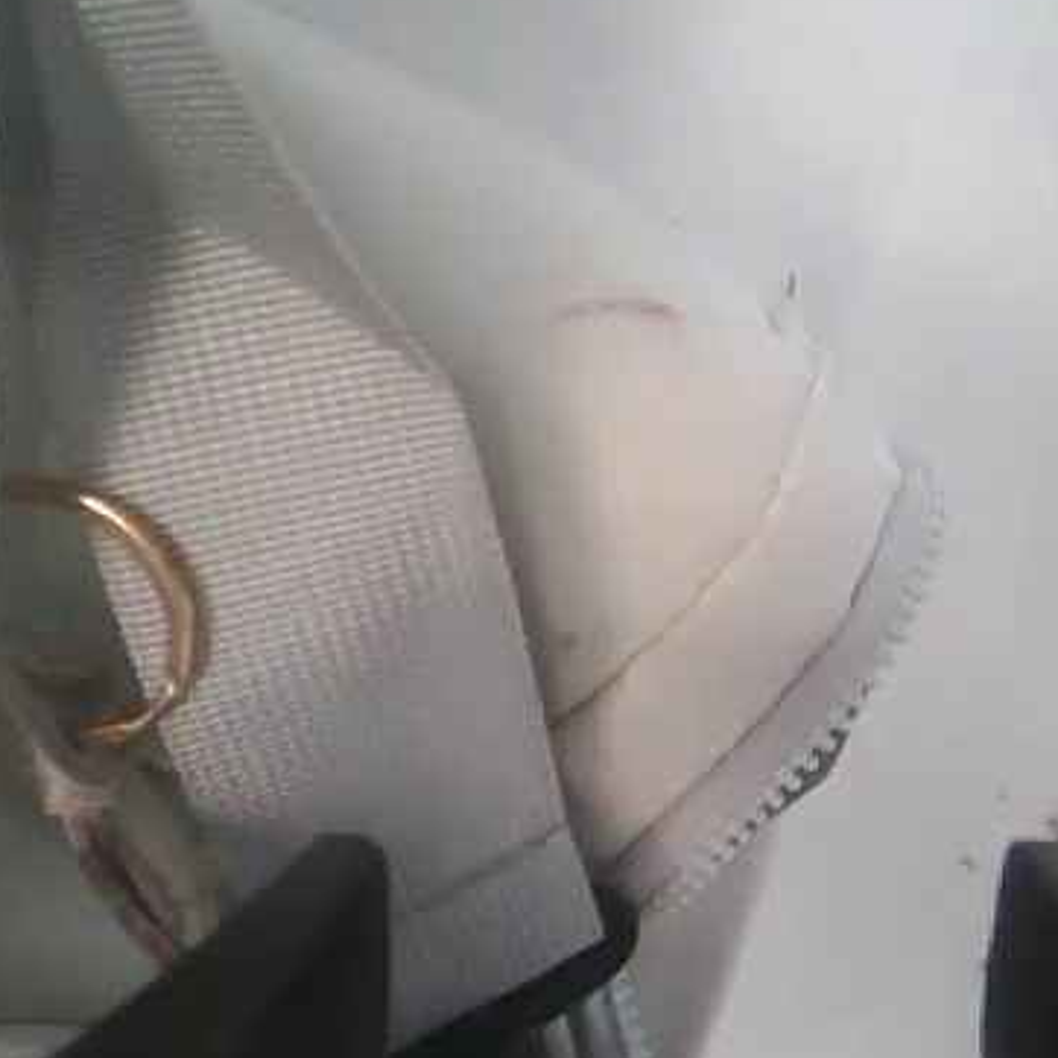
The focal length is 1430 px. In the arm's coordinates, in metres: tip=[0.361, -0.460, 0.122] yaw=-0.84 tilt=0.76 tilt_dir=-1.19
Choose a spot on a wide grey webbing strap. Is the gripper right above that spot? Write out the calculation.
Wide grey webbing strap: pixel (235, 387)
Where the gripper would land: (355, 625)
Error right in the image ~ -0.005 m
Error up in the image ~ 0.027 m
Image right, in the arm's axes = (cos(yaw), sin(yaw)) = (cos(-0.84), sin(-0.84)) = (0.667, -0.745)
Image up, in the arm's axes = (-sin(yaw), cos(yaw)) = (0.745, 0.667)
Move = error right * image right + error up * image up = -0.005 * (0.667, -0.745) + 0.027 * (0.745, 0.667) = (0.017, 0.022) m
New position = tip + move = (0.361, -0.460) + (0.017, 0.022) = (0.378, -0.438) m
Distance to move = sqrt(0.017**2 + 0.022**2) = 0.028 m
Lined up (within 0.02 m)? 0.028 >= 0.02, so no
